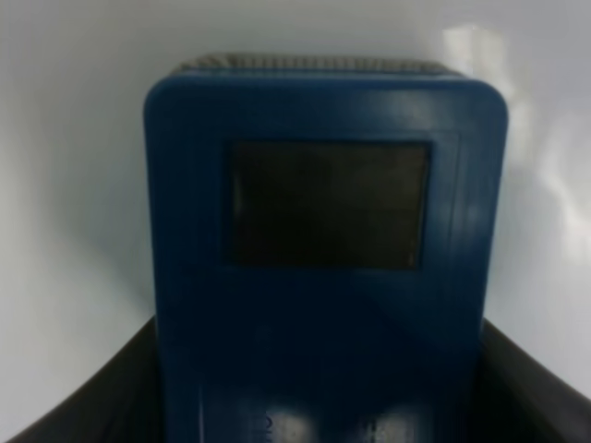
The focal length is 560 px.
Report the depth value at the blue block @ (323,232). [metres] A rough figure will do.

0.09 metres, roughly.

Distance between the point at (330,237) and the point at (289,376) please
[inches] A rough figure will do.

1 inch

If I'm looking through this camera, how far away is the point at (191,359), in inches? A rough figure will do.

Depth: 4 inches.

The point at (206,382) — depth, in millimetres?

Somewhere near 91 millimetres.

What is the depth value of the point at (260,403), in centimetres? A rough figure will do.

The point at (260,403) sits about 9 centimetres away.

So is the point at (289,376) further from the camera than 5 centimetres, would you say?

Yes.

